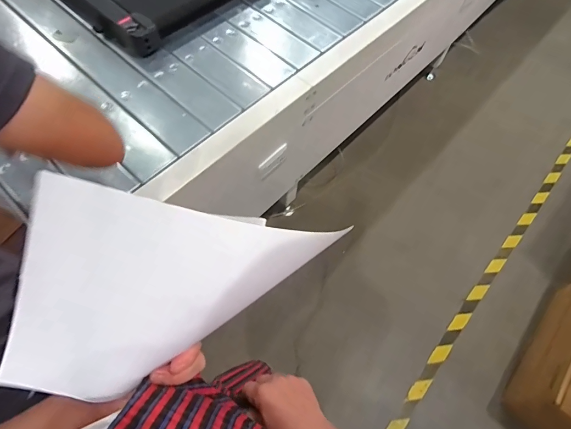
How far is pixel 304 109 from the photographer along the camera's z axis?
37.89 inches

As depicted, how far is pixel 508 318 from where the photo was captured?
1.318m

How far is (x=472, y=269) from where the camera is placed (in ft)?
5.027

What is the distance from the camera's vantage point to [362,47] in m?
1.006

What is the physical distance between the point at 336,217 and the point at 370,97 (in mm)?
536

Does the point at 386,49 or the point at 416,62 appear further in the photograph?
the point at 416,62

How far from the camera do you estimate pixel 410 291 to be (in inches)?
56.40

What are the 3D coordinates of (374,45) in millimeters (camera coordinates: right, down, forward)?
(269, -510, 1040)

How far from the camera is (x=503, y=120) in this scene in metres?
1.994

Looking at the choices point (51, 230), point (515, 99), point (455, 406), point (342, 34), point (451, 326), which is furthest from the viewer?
point (515, 99)

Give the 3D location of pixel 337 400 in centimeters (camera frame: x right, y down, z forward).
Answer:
(18.1, 63.4, 118.2)

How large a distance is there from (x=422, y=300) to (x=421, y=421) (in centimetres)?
44.3

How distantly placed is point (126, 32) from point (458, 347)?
59.27 inches

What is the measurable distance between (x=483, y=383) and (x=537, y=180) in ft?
3.641

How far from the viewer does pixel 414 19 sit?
1.168 metres

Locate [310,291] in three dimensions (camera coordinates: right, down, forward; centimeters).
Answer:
(10.2, 30.9, 139.7)

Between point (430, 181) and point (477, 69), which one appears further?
point (477, 69)

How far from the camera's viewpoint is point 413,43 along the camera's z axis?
4.429 feet

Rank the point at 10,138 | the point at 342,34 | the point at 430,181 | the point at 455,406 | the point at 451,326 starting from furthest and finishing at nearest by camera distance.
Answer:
the point at 430,181 → the point at 451,326 → the point at 455,406 → the point at 342,34 → the point at 10,138

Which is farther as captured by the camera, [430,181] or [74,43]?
[430,181]

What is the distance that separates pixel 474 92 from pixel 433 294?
136.7 cm

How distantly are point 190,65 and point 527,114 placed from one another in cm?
201.7

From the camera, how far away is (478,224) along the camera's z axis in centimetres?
163.1
